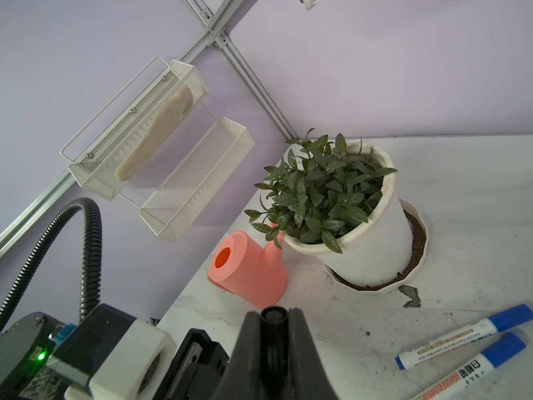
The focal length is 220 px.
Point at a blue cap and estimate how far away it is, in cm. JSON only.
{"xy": [519, 314], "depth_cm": 22.0}
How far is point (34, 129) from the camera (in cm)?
48.7
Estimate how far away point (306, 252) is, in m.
0.263
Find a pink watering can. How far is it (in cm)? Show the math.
Position in the image: (246, 271)
Edge pixels: (217, 249), (285, 285)
Apparent size = √((285 - 217)² + (285 - 249)²) = 77 px
Actual size ≈ 14.5 cm
Depth = focal length · actual size / apparent size = 220 · 14.5 / 77 = 41.4 cm
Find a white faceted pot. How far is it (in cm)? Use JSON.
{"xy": [377, 245], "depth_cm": 26.3}
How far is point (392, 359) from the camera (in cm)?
26.8
